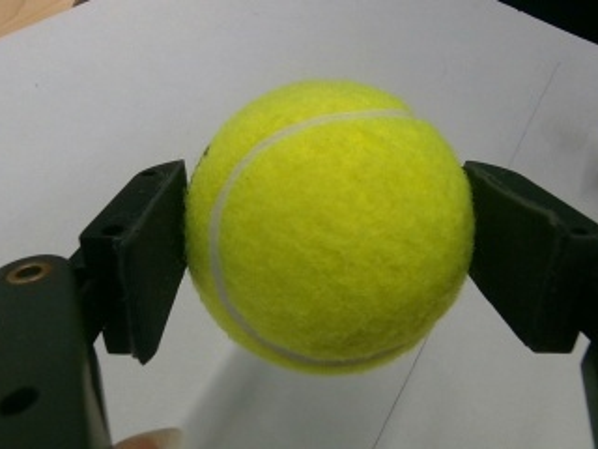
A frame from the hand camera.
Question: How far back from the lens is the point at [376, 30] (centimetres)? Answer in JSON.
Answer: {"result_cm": 32.3}

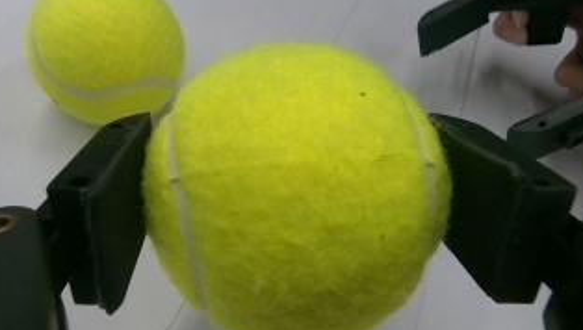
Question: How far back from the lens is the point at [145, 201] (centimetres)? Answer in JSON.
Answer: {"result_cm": 9.2}

